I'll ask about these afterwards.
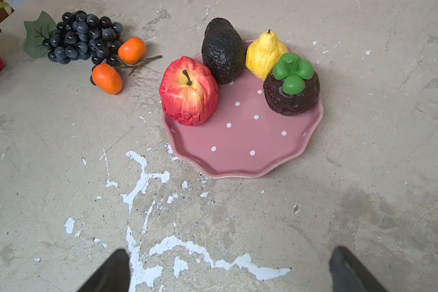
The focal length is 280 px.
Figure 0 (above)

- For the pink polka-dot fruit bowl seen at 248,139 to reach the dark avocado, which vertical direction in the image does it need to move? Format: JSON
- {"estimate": "up"}
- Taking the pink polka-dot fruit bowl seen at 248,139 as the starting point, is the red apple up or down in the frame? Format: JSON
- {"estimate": "up"}
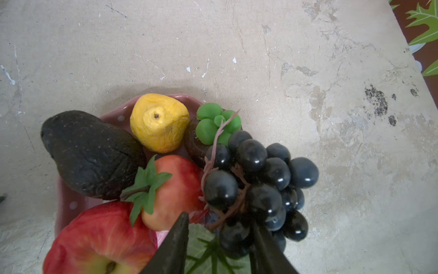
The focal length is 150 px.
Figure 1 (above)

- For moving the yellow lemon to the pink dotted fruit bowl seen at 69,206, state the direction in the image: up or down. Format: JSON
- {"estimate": "down"}
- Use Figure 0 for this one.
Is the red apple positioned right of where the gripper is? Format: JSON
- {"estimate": false}
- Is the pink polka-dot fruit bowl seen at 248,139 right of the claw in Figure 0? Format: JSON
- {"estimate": true}
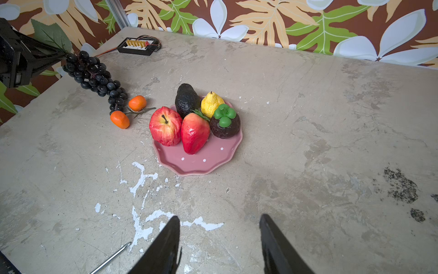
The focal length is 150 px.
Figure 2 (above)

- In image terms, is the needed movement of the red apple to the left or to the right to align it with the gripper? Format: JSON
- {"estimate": "right"}
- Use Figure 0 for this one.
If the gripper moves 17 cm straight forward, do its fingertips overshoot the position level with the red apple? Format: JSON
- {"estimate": false}
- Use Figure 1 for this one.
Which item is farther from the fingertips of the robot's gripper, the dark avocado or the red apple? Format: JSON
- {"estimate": "dark avocado"}
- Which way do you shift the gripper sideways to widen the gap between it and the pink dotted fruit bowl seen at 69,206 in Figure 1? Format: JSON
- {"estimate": "right"}
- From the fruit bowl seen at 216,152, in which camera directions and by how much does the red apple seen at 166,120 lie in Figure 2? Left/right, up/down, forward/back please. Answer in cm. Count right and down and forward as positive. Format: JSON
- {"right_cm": -9.5, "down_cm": -6.0, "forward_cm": -2.9}
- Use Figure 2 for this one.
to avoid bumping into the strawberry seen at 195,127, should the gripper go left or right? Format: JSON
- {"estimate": "right"}
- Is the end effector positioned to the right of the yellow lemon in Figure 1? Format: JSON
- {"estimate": true}
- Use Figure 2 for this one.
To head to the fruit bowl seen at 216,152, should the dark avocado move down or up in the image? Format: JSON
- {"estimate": "down"}
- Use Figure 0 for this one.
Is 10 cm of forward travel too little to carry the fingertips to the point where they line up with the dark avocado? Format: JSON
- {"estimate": true}
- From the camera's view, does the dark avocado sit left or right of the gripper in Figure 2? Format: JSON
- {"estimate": "left"}
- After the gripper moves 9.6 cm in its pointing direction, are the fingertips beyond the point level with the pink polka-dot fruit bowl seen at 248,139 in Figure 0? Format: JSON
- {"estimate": false}
